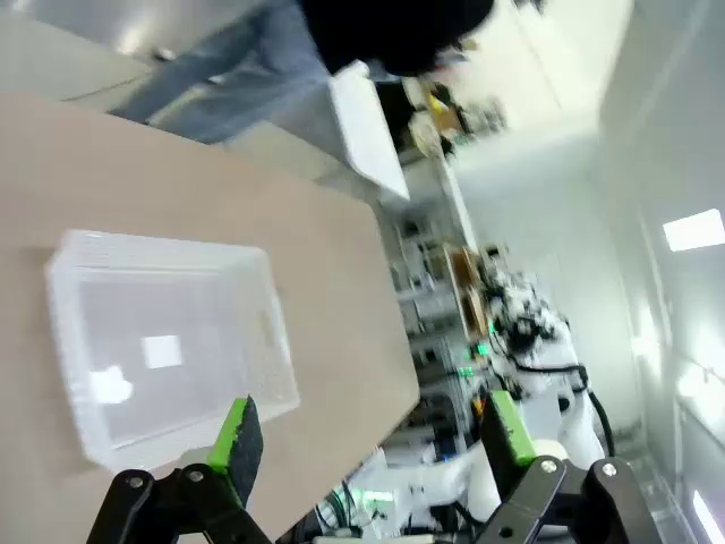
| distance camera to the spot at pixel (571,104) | 3.61 metres. |
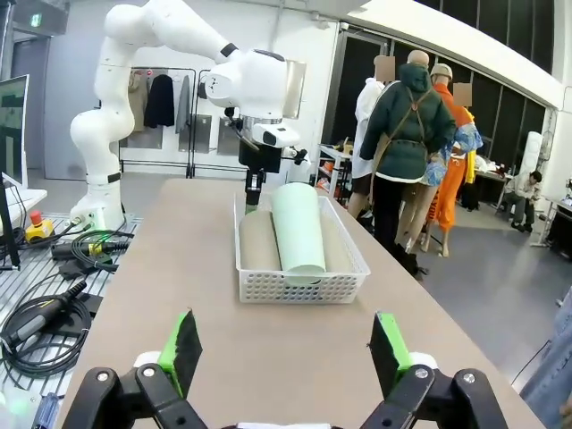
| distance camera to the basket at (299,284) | 0.49 metres. |
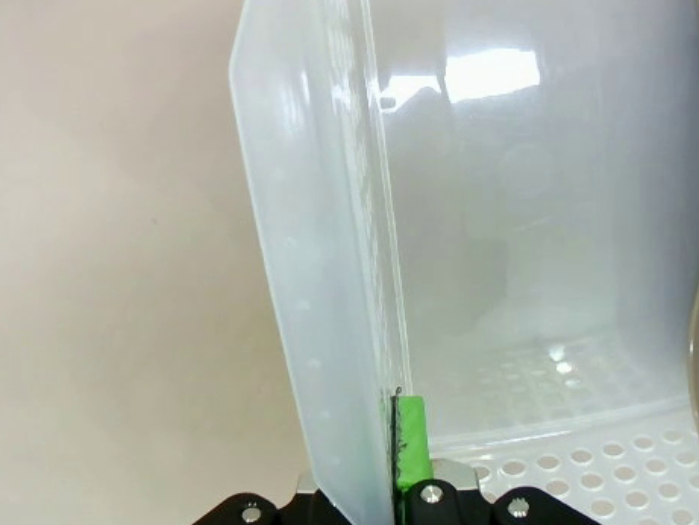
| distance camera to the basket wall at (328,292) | 0.08 metres. |
